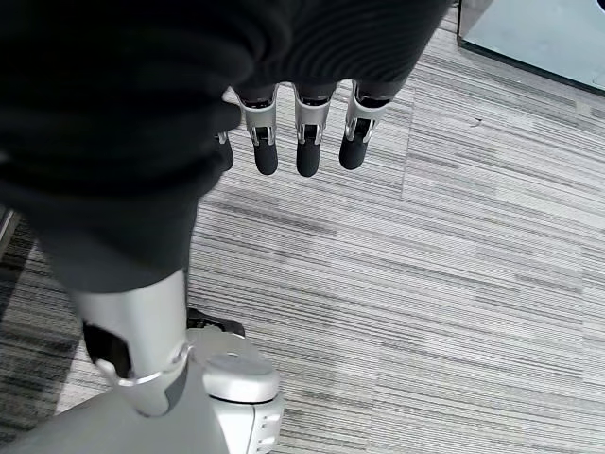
Prompt: From where the camera sits, does the surface at (x=200, y=154) lie nearer than the surface at (x=43, y=271)?
Response: yep

Prompt: What's the z-distance of the surface at (x=580, y=259) from the camera?
Response: 64.5 cm

Prompt: Tell me the distance between the camera and the surface at (x=159, y=288).
Response: 6.6 cm

Prompt: Estimate how far the surface at (x=371, y=201) lies from the surface at (x=580, y=259) in the physical scene.
Response: 48.5 cm

Prompt: From the viewpoint of this shot, is the surface at (x=371, y=201) under 35 cm away?
Response: nope

Prompt: From where this photo was taken, how far away is the surface at (x=180, y=297)?
Response: 7.4 cm

